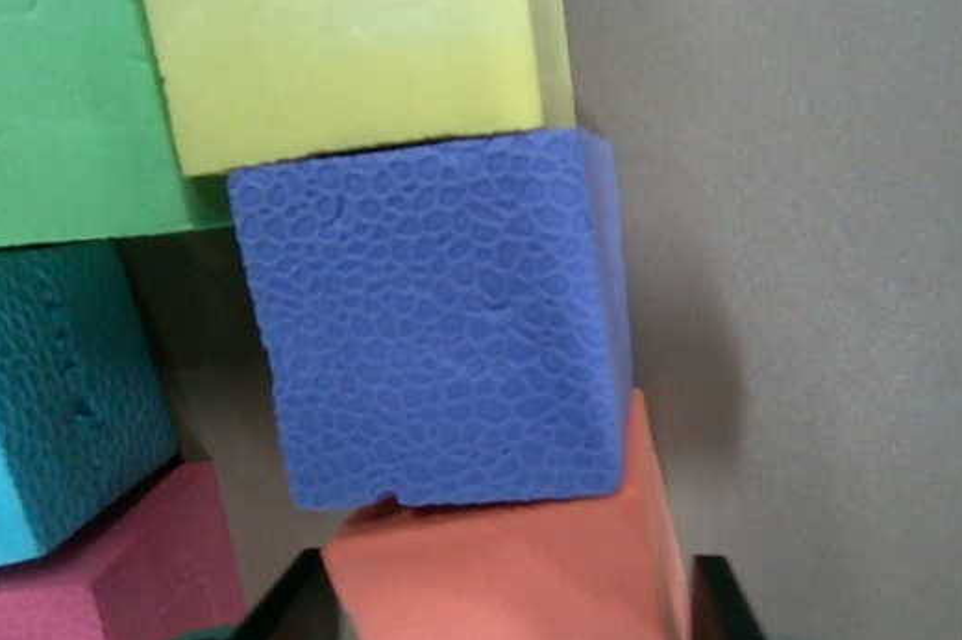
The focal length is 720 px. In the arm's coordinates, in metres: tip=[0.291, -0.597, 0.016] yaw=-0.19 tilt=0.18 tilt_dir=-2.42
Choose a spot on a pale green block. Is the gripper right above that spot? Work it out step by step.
Pale green block: at (67, 145)
Going straight down, the gripper lands at: (515, 600)
Offset right in the image ≈ -0.061 m
Offset up in the image ≈ 0.102 m
Image right, in the arm's axes = (cos(yaw), sin(yaw)) = (cos(-0.19), sin(-0.19)) = (0.982, -0.189)
Image up, in the arm's axes = (-sin(yaw), cos(yaw)) = (0.189, 0.982)
Move = offset right * image right + offset up * image up = -0.061 * (0.982, -0.189) + 0.102 * (0.189, 0.982) = (-0.041, 0.112) m
New position = tip + move = (0.291, -0.597) + (-0.041, 0.112) = (0.250, -0.485) m
Length of the move = sqrt((-0.041)^2 + 0.112^2) = 0.119 m
Lined up (within 0.02 m)? 0.119 >= 0.02, so no
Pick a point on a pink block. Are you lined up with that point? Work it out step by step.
Pink block: at (145, 576)
Going straight down, the gripper lands at: (515, 600)
Offset right in the image ≈ -0.076 m
Offset up in the image ≈ 0.014 m
Image right, in the arm's axes = (cos(yaw), sin(yaw)) = (cos(-0.19), sin(-0.19)) = (0.982, -0.189)
Image up, in the arm's axes = (-sin(yaw), cos(yaw)) = (0.189, 0.982)
Move = offset right * image right + offset up * image up = -0.076 * (0.982, -0.189) + 0.014 * (0.189, 0.982) = (-0.072, 0.028) m
New position = tip + move = (0.291, -0.597) + (-0.072, 0.028) = (0.219, -0.569) m
Length of the move = sqrt((-0.072)^2 + 0.028^2) = 0.077 m
Lined up (within 0.02 m)? 0.077 >= 0.02, so no
